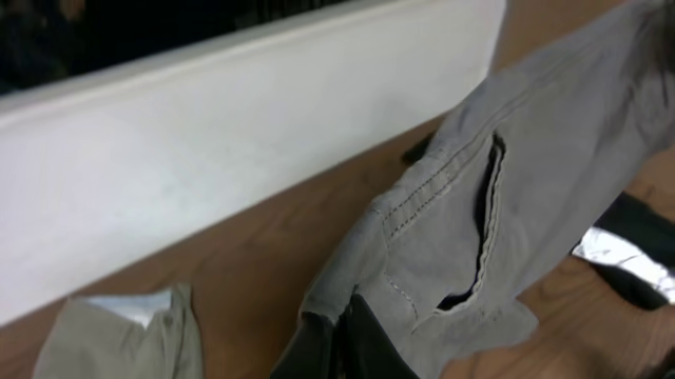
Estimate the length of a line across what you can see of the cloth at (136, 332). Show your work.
Physical size: about 24.2 cm
Endpoints: (51, 332), (198, 332)
Size in the image = 198 - 51 = 147 px
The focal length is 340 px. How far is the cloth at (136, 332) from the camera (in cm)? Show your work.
Depth = focal length * physical size / size in the image = 340 * 24.2 / 147 = 56.0 cm
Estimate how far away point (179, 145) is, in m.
0.64
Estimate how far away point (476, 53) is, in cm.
100.5
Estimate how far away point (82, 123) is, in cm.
52.9
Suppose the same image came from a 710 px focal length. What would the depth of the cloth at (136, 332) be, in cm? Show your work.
Depth = focal length * physical size / size in the image = 710 * 24.2 / 147 = 116.9 cm
